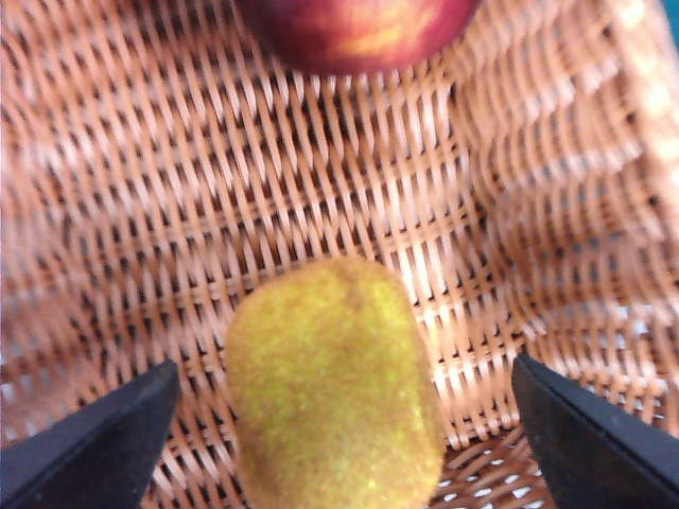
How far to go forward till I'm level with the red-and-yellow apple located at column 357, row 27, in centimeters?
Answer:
2.5 centimeters
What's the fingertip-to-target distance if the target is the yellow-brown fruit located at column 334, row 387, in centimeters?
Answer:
1.3 centimeters
